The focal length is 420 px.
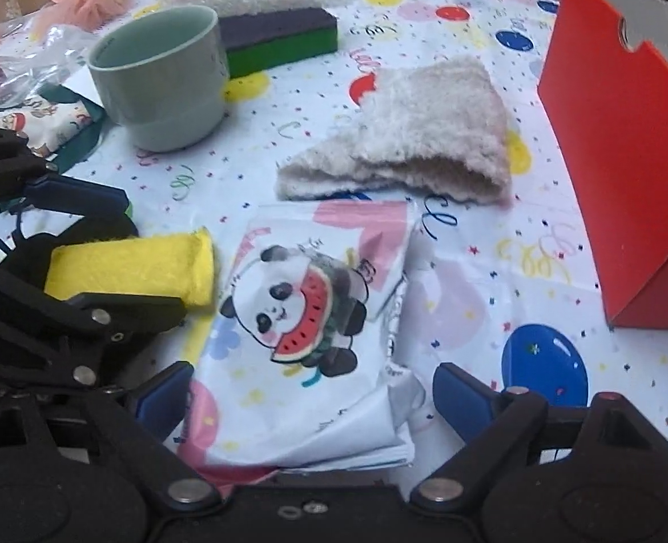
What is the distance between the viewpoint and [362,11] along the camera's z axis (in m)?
0.377

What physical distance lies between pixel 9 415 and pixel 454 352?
0.167 meters

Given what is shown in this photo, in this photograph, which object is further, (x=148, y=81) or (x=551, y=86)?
(x=551, y=86)

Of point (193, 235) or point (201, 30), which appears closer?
point (193, 235)

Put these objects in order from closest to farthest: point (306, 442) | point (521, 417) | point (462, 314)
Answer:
point (521, 417) < point (306, 442) < point (462, 314)

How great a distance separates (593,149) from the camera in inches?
8.06

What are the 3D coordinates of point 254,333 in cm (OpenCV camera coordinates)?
(-2.8, 2.2, 14.8)

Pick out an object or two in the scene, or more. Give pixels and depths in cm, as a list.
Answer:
- purple-green sponge (281,35): 29.8 cm
- panda-print tissue pack (309,336): 15.7 cm
- black cloth (40,244): 20.4 cm
- folded beige fuzzy cloth (412,136): 22.1 cm

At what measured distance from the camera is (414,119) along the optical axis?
0.760 ft

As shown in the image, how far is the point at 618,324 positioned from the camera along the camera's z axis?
18.0cm

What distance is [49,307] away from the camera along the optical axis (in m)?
0.118

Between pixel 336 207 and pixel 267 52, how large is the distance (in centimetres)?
19.1

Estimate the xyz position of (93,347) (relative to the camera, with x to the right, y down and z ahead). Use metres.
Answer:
(-0.084, 0.027, 0.131)

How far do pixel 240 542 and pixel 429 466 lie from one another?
12.6 centimetres

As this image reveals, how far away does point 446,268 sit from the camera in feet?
0.670

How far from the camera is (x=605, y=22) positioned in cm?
17.0

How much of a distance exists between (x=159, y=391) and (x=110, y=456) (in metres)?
0.050

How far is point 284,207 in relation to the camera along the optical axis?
205 millimetres
